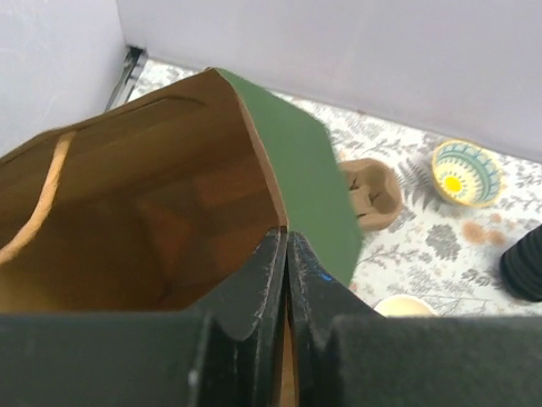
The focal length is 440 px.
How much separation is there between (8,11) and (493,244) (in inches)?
28.62

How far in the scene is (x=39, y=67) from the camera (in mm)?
514

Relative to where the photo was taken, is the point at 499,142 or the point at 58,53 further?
the point at 499,142

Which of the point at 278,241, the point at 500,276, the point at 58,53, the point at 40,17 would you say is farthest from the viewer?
the point at 500,276

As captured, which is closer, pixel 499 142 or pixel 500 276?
pixel 500 276

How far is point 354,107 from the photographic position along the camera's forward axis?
0.784 metres

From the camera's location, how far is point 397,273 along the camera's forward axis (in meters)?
0.651

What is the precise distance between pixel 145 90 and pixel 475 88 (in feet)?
1.796

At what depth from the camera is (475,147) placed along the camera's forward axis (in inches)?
28.10

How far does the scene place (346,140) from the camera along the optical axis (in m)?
0.745

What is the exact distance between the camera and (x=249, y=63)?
2.446ft

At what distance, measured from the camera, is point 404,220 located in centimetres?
69.3

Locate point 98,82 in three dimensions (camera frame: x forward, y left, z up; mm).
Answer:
(682, 268, 188)

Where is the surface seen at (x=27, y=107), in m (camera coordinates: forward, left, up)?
(0.512, 0.283, 0.112)

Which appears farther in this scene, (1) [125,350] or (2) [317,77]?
(2) [317,77]

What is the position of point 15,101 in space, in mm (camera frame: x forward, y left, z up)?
(485, 282, 112)

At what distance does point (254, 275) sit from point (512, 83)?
0.725m

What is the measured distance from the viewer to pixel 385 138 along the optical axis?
760mm

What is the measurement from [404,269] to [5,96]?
0.561m

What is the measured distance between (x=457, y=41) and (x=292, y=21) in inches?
9.90

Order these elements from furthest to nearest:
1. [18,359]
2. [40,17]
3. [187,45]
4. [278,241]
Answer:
[187,45] > [40,17] > [278,241] > [18,359]

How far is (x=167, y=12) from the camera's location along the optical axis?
687 millimetres

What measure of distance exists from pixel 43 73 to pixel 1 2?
11.2cm
